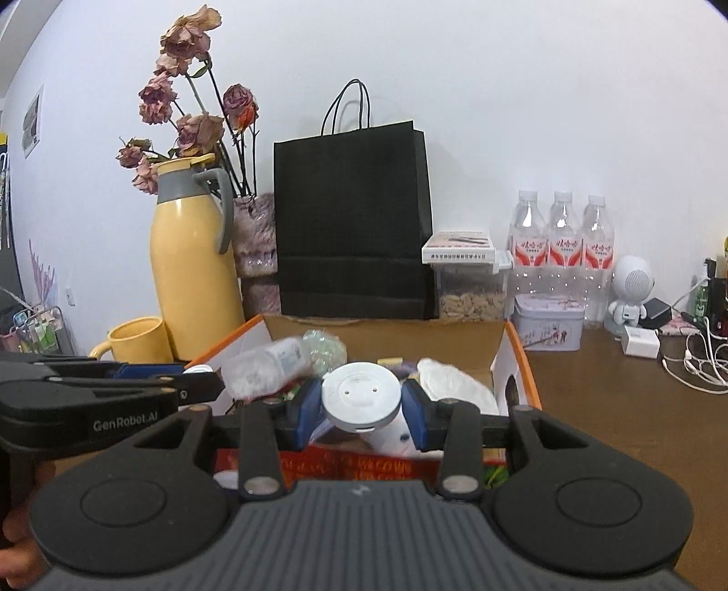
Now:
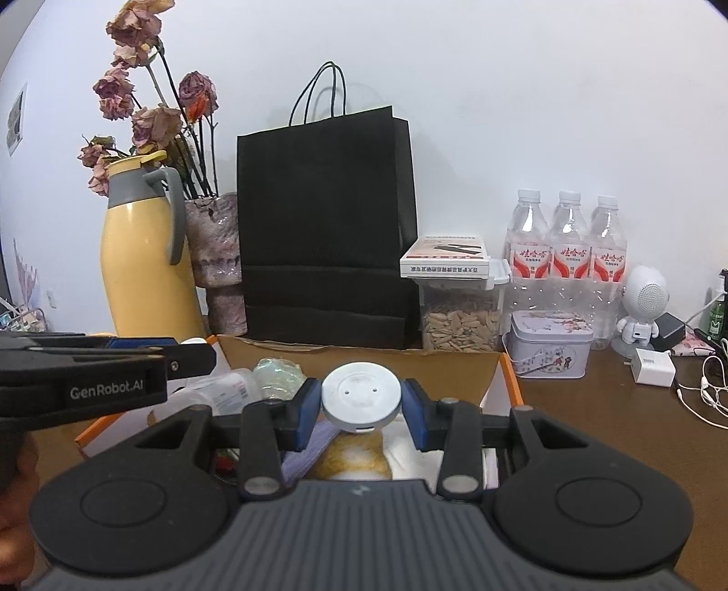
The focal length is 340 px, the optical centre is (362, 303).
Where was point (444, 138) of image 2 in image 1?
[454, 147]
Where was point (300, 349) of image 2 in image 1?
[338, 323]
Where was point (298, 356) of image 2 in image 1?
[336, 328]
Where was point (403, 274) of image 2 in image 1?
[424, 260]
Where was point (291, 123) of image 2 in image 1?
[323, 132]
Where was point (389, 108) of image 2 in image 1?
[410, 122]
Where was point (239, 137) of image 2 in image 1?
[276, 144]
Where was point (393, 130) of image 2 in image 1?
[412, 141]
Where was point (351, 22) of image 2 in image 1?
[371, 41]
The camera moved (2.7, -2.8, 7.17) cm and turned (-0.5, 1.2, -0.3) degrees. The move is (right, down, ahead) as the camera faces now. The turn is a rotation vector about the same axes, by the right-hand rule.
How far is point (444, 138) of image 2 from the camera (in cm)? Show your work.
Match in image 1: (454, 147)
Lens distortion: too large to triangulate
Estimated depth ≈ 44.8 cm
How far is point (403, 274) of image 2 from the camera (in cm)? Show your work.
Match in image 1: (424, 260)
Lens distortion: small
With the camera's turn undone = (424, 260) rotated by (0.5, -1.2, 0.3) degrees = (417, 257)
Parallax in y = 257 - 274 = -17 px
Pixels from centre = 257 - 303 = -46 px
Depth = (focal length * move down - pixels from centre * move ahead) / parallax = (340 * (-2.8) - (-46) * 7.17) / (-17) = (-952 - (-329.82)) / (-17) = -622.18 / (-17) = 36.6 cm
